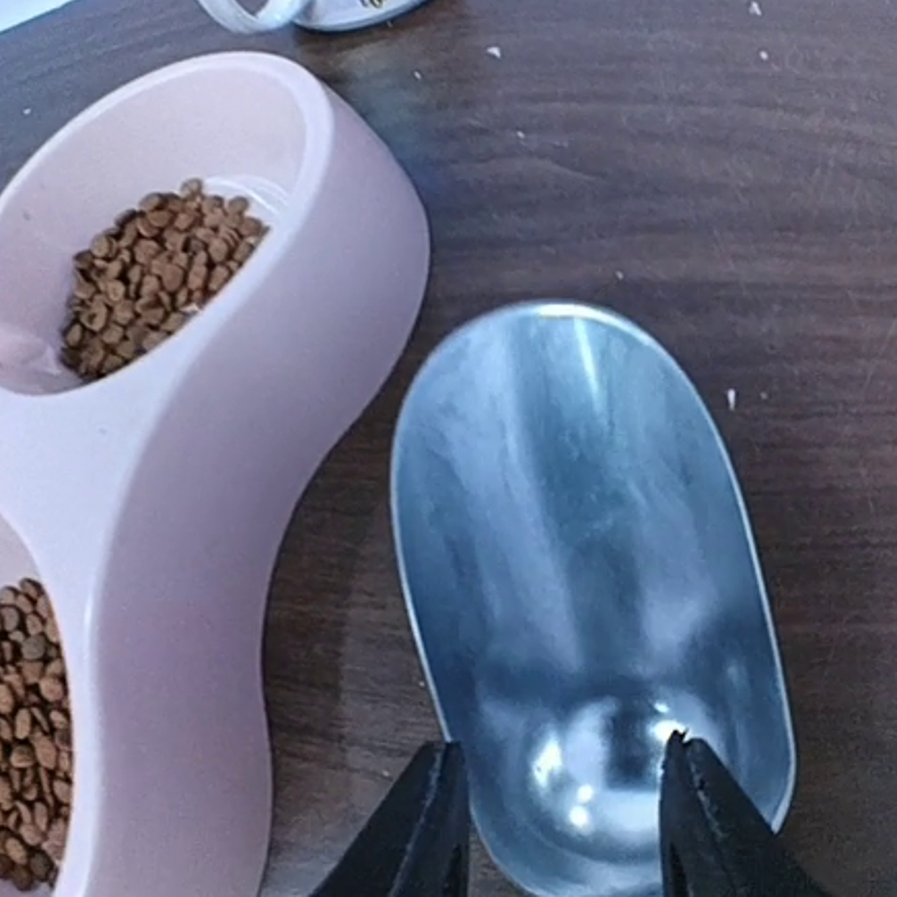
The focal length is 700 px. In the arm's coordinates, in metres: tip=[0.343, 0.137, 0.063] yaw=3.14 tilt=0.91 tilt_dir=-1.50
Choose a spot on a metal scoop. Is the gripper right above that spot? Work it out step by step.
Metal scoop: at (589, 610)
Going straight down, the gripper lands at: (572, 768)
Gap right in the picture ~ 0.004 m
Gap up in the picture ~ 0.026 m
Picture right, in the arm's axes = (cos(yaw), sin(yaw)) = (cos(3.14), sin(3.14)) = (-1.000, 0.002)
Picture up, in the arm's axes = (-sin(yaw), cos(yaw)) = (-0.002, -1.000)
Move = gap right * picture right + gap up * picture up = 0.004 * (-1.000, 0.002) + 0.026 * (-0.002, -1.000) = (-0.004, -0.026) m
New position = tip + move = (0.343, 0.137) + (-0.004, -0.026) = (0.339, 0.111) m
Distance to move = sqrt((-0.004)**2 + (-0.026)**2) = 0.026 m
Lined up (within 0.02 m)? 0.026 >= 0.02, so no
